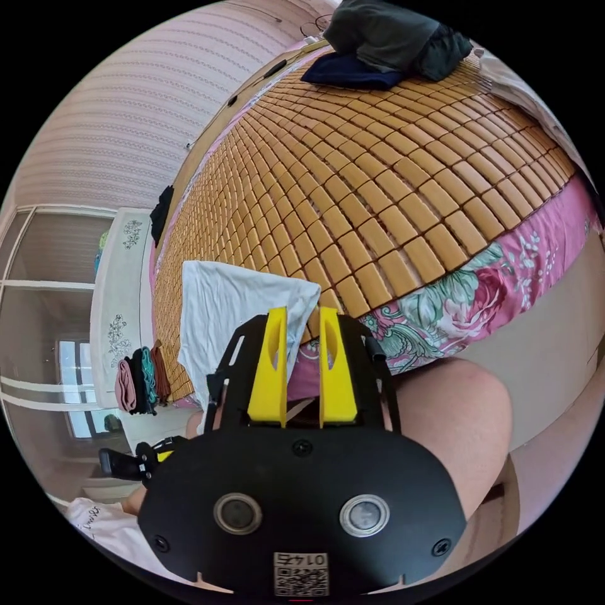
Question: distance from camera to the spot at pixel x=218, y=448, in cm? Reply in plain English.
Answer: The z-distance from the camera to the spot at pixel x=218, y=448 is 4.1 cm.

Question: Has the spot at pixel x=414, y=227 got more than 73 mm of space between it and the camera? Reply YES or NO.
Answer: YES.

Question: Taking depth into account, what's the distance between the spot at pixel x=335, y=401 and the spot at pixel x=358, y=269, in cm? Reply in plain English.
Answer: The straight-line distance between the spot at pixel x=335, y=401 and the spot at pixel x=358, y=269 is 12.5 cm.

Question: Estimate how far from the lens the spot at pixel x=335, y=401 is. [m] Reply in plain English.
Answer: The distance between the lens and the spot at pixel x=335, y=401 is 0.062 m.

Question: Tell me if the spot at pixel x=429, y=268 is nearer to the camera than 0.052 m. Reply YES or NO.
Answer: NO.

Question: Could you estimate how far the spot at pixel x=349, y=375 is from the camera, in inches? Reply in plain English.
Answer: The spot at pixel x=349, y=375 is at a depth of 2.8 in.

